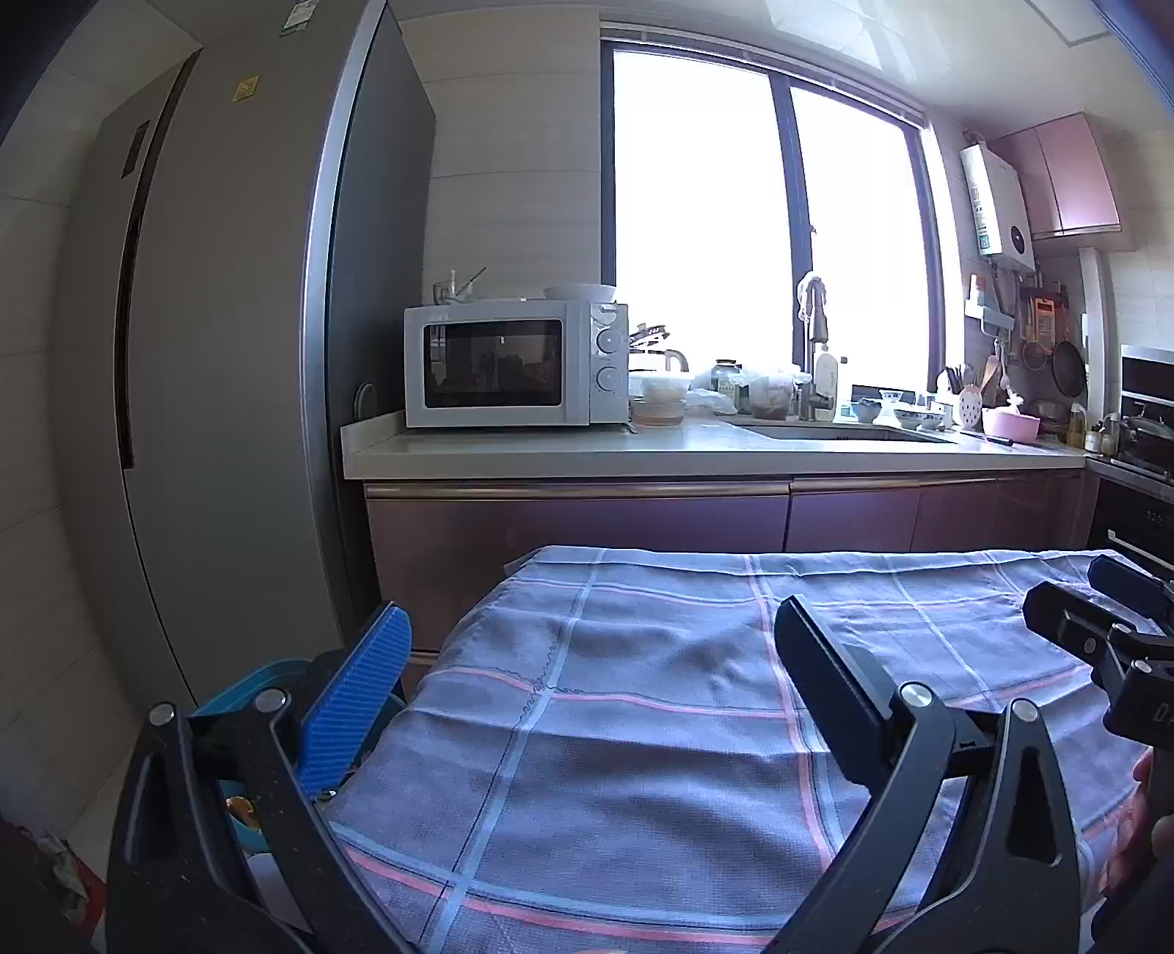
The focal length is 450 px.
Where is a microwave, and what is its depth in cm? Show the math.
Position in the image: (540, 362)
Edges: (515, 300), (517, 425)
Size in the image = sqrt((517 - 515)**2 + (425 - 300)**2) = 125 px
Physical size ~ 24.1 cm
Distance from the camera = focal length * physical size / size in the image = 450 * 24.1 / 125 = 86.8 cm
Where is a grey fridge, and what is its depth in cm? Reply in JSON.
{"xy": [242, 256], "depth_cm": 47.4}
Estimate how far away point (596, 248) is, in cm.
114.7
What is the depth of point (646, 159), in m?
1.19
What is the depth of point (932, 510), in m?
0.77
